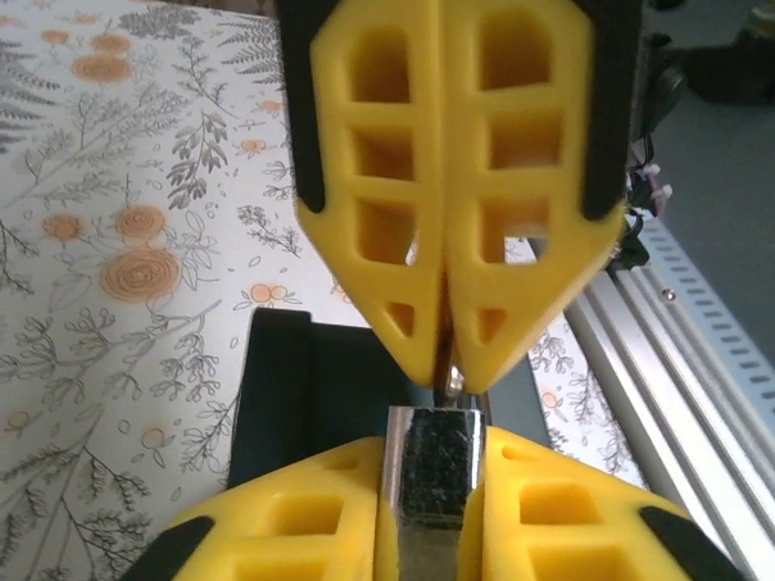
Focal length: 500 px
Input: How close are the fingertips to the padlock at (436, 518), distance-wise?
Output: Distance is 22 millimetres.
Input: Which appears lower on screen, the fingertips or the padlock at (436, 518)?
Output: The padlock at (436, 518) is lower in the shot.
